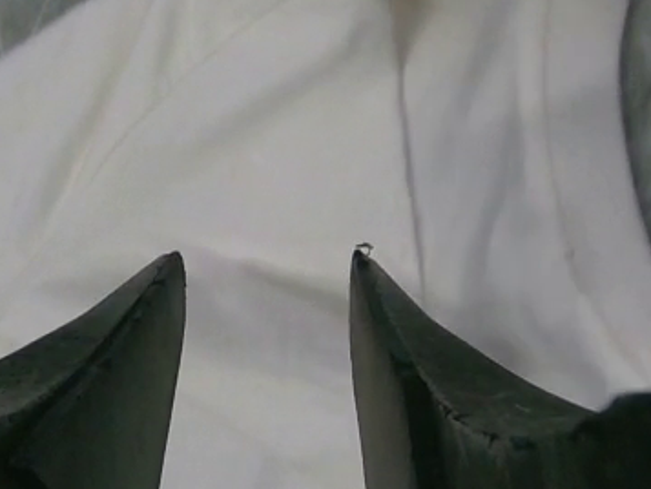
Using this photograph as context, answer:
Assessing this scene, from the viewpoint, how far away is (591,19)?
0.21 meters

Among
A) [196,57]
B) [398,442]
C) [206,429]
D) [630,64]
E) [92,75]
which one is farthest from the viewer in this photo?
[206,429]

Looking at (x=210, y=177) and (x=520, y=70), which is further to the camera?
(x=210, y=177)

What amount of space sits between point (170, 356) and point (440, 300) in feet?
0.43

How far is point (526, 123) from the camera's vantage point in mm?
224

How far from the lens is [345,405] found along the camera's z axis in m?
0.27

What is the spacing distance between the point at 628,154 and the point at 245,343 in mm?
151

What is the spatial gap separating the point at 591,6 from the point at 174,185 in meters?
0.15

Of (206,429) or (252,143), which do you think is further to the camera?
(206,429)

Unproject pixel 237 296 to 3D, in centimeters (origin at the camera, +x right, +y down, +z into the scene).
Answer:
(-3.3, 1.9, 27.3)

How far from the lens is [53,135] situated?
0.27 meters

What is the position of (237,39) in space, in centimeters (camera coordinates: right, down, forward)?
(-2.9, -6.7, 22.7)

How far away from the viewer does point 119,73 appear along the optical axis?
0.26 meters

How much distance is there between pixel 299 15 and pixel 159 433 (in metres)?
0.13

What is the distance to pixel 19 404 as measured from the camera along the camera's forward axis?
7.4cm

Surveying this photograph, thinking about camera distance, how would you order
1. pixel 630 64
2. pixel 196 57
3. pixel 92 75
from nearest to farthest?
pixel 630 64
pixel 196 57
pixel 92 75

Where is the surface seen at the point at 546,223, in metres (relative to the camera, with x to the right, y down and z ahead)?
(0.070, -0.007, 0.231)

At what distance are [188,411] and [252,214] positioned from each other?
91 mm

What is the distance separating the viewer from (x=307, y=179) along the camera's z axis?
0.817 ft

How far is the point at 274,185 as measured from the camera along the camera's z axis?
0.830 feet

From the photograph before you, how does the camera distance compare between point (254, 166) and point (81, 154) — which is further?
point (81, 154)

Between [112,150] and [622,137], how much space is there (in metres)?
0.18

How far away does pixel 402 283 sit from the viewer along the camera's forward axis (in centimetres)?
25.1
